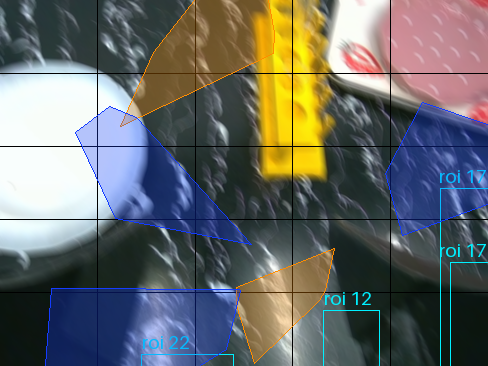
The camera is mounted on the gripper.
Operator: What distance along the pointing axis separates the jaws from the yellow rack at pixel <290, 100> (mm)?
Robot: The yellow rack at pixel <290, 100> is 170 millimetres ahead.
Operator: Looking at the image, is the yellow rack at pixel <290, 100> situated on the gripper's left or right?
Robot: Going by the photo, right.
